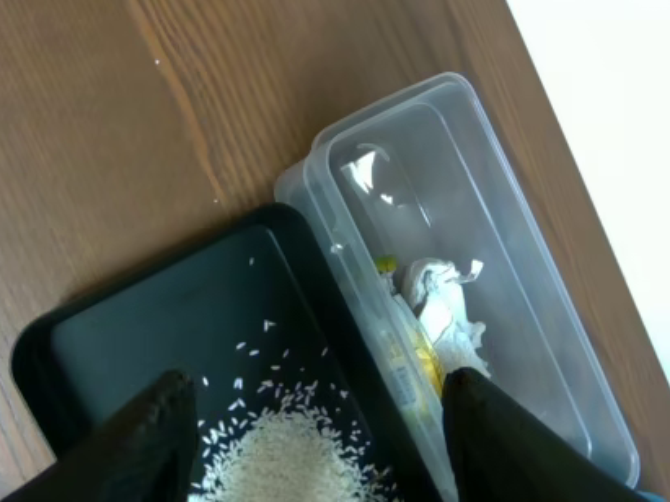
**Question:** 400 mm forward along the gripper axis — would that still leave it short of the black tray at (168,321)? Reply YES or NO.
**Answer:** NO

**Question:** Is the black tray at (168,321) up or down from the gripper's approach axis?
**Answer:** Down

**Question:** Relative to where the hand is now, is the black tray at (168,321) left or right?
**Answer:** Left

